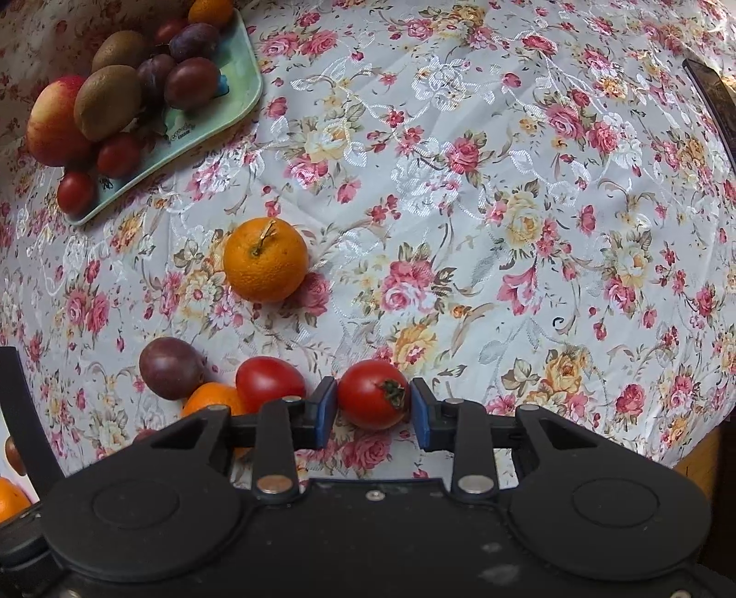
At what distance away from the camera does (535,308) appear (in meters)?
0.17

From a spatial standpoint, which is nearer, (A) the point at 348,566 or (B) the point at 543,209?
(A) the point at 348,566

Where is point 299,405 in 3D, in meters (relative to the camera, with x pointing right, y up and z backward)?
(-0.023, -0.031, -0.098)

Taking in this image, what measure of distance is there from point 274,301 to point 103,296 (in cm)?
13.9

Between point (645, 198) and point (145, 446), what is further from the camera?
point (645, 198)

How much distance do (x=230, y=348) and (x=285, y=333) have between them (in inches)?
1.34

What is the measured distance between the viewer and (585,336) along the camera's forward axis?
170mm

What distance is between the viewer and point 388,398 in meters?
0.13

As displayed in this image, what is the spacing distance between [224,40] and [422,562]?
1.011 ft

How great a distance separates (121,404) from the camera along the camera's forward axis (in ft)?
0.57

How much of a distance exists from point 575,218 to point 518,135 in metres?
0.06

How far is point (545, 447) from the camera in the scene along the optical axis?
0.07 metres

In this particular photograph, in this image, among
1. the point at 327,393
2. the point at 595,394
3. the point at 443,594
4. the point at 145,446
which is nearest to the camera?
the point at 443,594

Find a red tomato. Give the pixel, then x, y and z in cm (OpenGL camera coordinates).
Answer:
[372, 394], at (-0.2, -3.5, -12.7)

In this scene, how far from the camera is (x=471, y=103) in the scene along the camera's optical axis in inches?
7.08

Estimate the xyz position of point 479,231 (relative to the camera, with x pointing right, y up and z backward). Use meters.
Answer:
(0.053, 0.037, -0.173)

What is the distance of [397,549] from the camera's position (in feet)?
0.14

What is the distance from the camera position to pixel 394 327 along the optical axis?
0.568 ft
